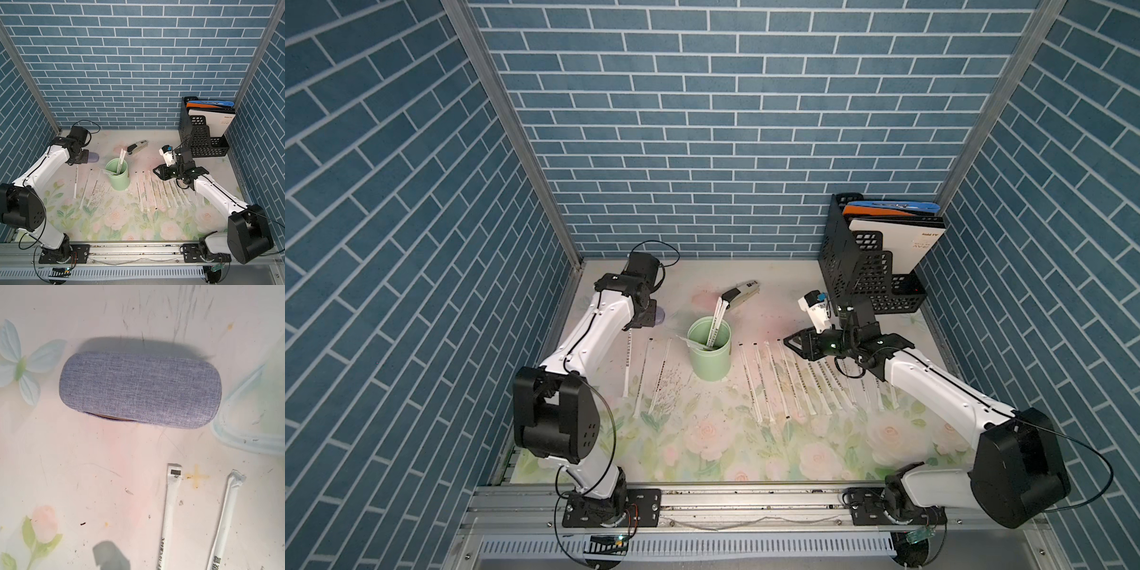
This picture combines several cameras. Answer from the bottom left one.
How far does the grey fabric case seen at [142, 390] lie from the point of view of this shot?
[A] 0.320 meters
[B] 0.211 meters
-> B
